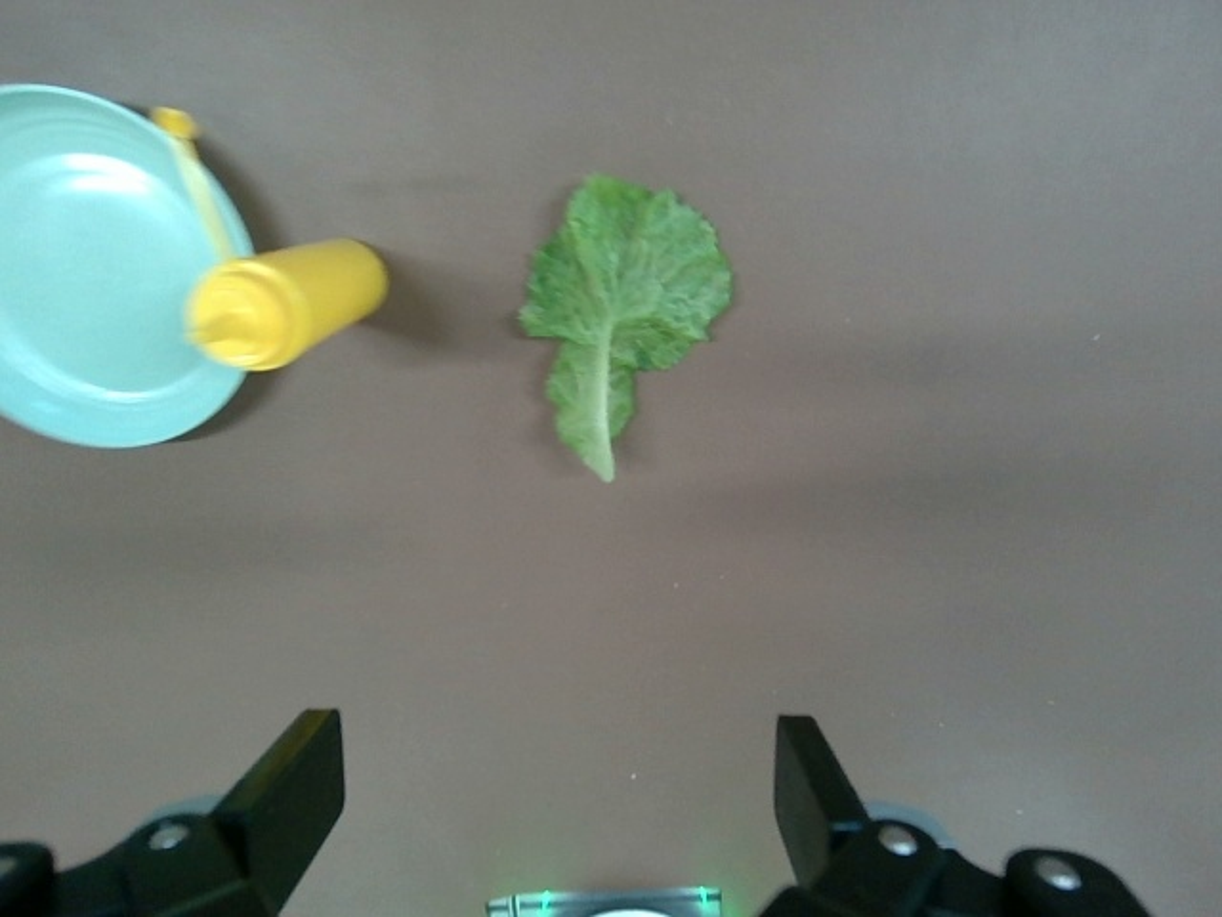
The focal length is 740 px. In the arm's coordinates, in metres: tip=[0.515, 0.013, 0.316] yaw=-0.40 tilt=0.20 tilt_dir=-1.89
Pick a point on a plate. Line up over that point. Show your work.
Plate: pixel (107, 253)
Where the gripper would land: (584, 410)
Offset right in the picture ≈ -0.274 m
Offset up in the picture ≈ 0.096 m
Picture right, in the arm's axes = (cos(yaw), sin(yaw)) = (cos(-0.40), sin(-0.40)) = (0.921, -0.389)
Picture up, in the arm's axes = (-sin(yaw), cos(yaw)) = (0.389, 0.921)
Move = offset right * picture right + offset up * picture up = -0.274 * (0.921, -0.389) + 0.096 * (0.389, 0.921) = (-0.215, 0.195) m
New position = tip + move = (0.515, 0.013) + (-0.215, 0.195) = (0.300, 0.208) m
Distance to move = sqrt((-0.215)^2 + 0.195^2) = 0.290 m
Lined up to begin with (within 0.02 m)? 0.290 >= 0.02, so no
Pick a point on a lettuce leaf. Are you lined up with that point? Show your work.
Lettuce leaf: pixel (631, 285)
Where the gripper would land: (584, 410)
Offset right in the picture ≈ 0.029 m
Offset up in the picture ≈ 0.072 m
Picture right, in the arm's axes = (cos(yaw), sin(yaw)) = (cos(-0.40), sin(-0.40)) = (0.921, -0.389)
Picture up, in the arm's axes = (-sin(yaw), cos(yaw)) = (0.389, 0.921)
Move = offset right * picture right + offset up * picture up = 0.029 * (0.921, -0.389) + 0.072 * (0.389, 0.921) = (0.055, 0.055) m
New position = tip + move = (0.515, 0.013) + (0.055, 0.055) = (0.570, 0.068) m
Distance to move = sqrt(0.055^2 + 0.055^2) = 0.078 m
Lined up (within 0.02 m)? 0.078 >= 0.02, so no
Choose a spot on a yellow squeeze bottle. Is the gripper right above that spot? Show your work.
Yellow squeeze bottle: pixel (260, 310)
Where the gripper would land: (584, 410)
Offset right in the picture ≈ -0.127 m
Offset up in the picture ≈ 0.075 m
Picture right, in the arm's axes = (cos(yaw), sin(yaw)) = (cos(-0.40), sin(-0.40)) = (0.921, -0.389)
Picture up, in the arm's axes = (-sin(yaw), cos(yaw)) = (0.389, 0.921)
Move = offset right * picture right + offset up * picture up = -0.127 * (0.921, -0.389) + 0.075 * (0.389, 0.921) = (-0.088, 0.118) m
New position = tip + move = (0.515, 0.013) + (-0.088, 0.118) = (0.427, 0.131) m
Distance to move = sqrt((-0.088)^2 + 0.118^2) = 0.147 m
Lined up (within 0.02 m)? 0.147 >= 0.02, so no
